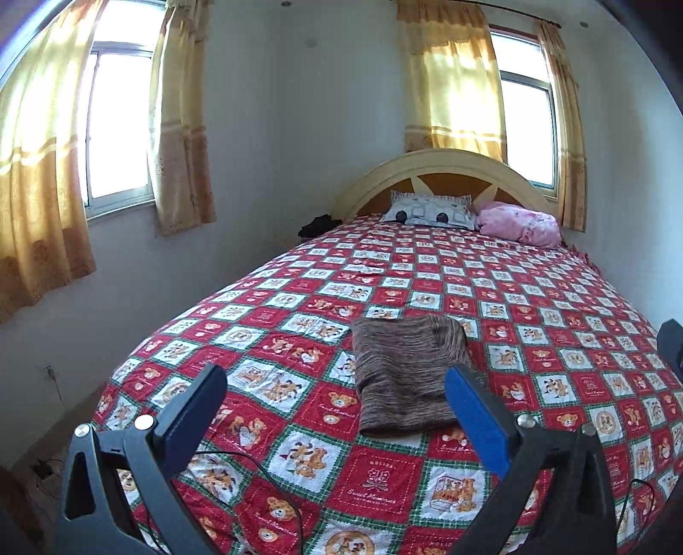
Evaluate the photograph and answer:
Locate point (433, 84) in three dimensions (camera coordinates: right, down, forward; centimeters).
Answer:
(74.5, -154.0, 139.2)

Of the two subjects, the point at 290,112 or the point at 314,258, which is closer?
the point at 314,258

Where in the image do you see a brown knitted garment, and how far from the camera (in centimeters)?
(406, 376), 37.4 centimeters

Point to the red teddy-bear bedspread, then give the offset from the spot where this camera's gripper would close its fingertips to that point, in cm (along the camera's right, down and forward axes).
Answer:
(534, 299), offset (60.8, -1.0, 49.1)

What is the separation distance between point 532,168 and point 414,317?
6.352 feet

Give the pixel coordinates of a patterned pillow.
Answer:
[429, 211]

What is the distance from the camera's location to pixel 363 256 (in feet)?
3.353

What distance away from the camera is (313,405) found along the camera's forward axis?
358 millimetres

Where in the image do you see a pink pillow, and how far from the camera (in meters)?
[519, 224], 1.240 meters

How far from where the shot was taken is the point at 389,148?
5.794ft

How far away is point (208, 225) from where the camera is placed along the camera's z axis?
1480mm

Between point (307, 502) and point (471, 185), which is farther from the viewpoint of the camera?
point (471, 185)

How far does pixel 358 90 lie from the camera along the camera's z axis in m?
1.649

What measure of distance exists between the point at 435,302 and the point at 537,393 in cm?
35.6

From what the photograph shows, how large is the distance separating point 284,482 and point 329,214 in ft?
6.828

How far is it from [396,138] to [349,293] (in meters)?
1.614

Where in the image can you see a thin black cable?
[273, 479]

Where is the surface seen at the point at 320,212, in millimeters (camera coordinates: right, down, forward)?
(-113, -670, 2157)

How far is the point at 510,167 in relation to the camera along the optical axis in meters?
1.406

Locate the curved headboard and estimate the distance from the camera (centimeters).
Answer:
(444, 167), 161.6 centimeters

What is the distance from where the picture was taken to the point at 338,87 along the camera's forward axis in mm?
1684

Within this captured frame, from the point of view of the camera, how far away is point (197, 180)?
124.3 centimetres

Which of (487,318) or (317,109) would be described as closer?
(487,318)
